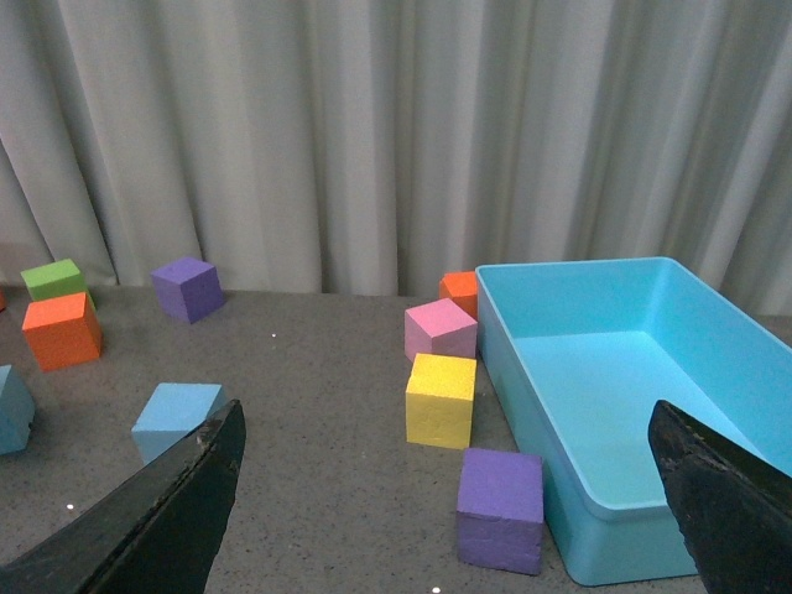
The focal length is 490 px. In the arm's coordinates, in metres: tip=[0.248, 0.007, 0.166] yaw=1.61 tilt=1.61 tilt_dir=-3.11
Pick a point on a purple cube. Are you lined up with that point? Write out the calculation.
Purple cube: pixel (499, 501)
Going straight down, the gripper lands: below the image
Error right in the image ≈ 0.057 m
Error up in the image ≈ 0.159 m
Image right, in the arm's axes = (cos(yaw), sin(yaw)) = (cos(1.61), sin(1.61)) = (-0.039, 0.999)
Image up, in the arm's axes = (-sin(yaw), cos(yaw)) = (-0.999, -0.039)
Move = error right × image right + error up × image up = 0.057 × (-0.039, 0.999) + 0.159 × (-0.999, -0.039) = (-0.161, 0.051) m
Target = tip + move = (0.248, 0.007) + (-0.161, 0.051) = (0.087, 0.058) m
Length of the move = √((-0.161)² + 0.051²) = 0.169 m
Lined up (within 0.02 m)? 0.169 ≥ 0.02, so no
